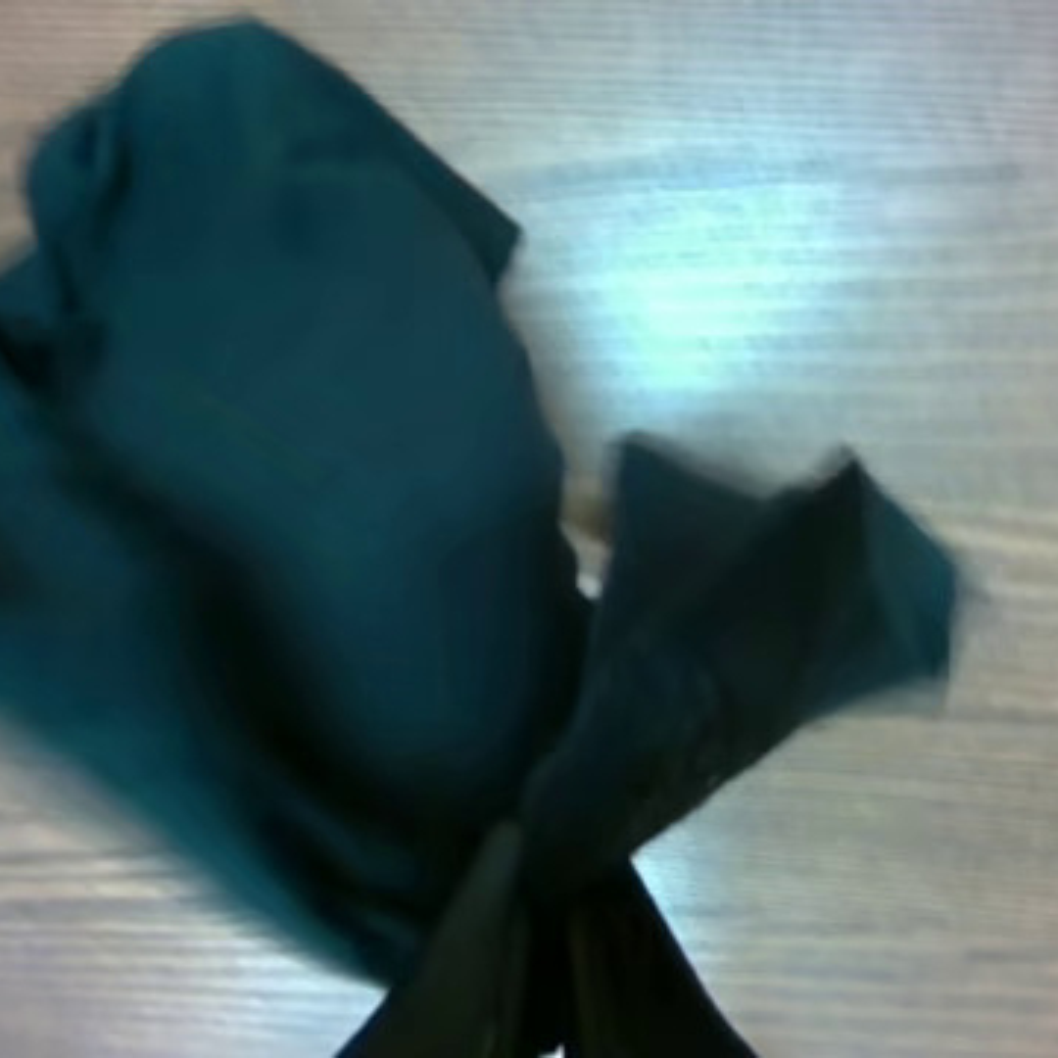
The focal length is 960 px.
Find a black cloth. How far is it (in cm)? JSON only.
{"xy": [174, 498], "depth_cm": 36.2}
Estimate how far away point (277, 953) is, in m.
0.397
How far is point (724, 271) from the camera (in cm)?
34.0
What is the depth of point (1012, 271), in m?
0.328
